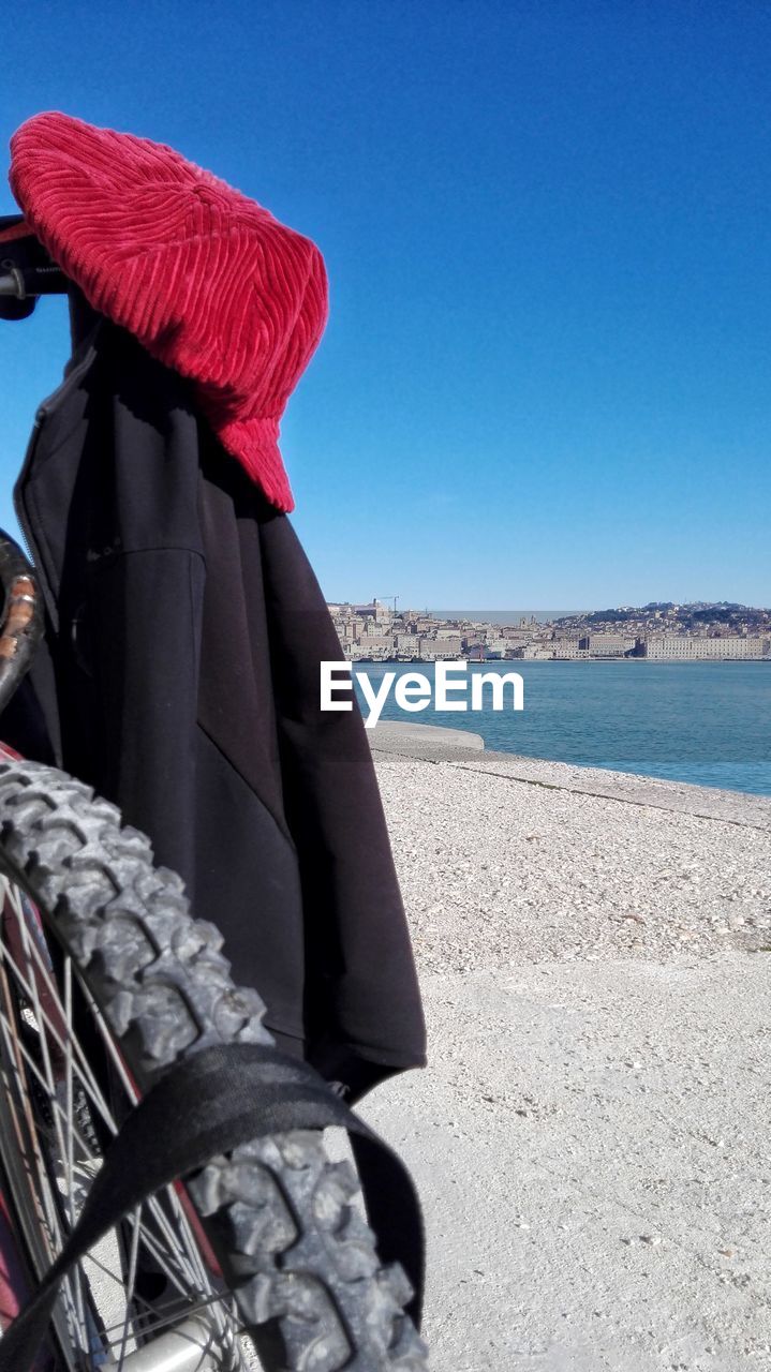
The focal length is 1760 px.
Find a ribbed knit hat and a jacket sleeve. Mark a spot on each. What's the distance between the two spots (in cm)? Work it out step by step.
Ribbed knit hat: at (180, 272), depth ≈ 110.2 cm
Jacket sleeve: at (337, 846), depth ≈ 118.1 cm
Gap across the image ≈ 37.8 cm
Depth gap = 118.1 - 110.2 = 7.9 cm
Distance = √(gap across the image² + depth gap²) = √(37.8² + 7.9²) = 38.6 cm
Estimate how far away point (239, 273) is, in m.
1.13
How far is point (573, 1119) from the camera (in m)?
1.68
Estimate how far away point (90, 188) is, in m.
1.12
